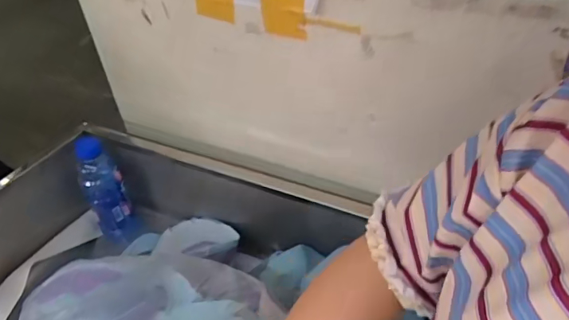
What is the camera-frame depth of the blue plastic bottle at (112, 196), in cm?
85.0
